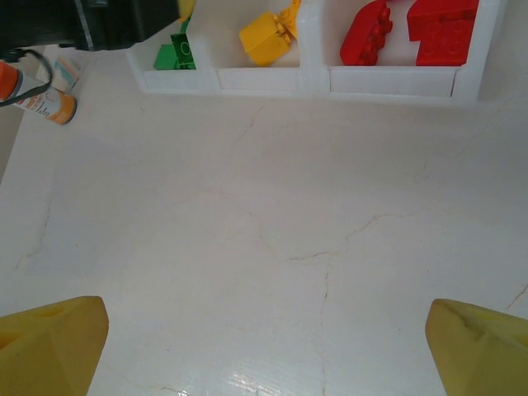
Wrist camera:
depth at the yellow lego at [265, 39]: 0.320 m
width across the yellow lego at [265, 39]: 0.044 m
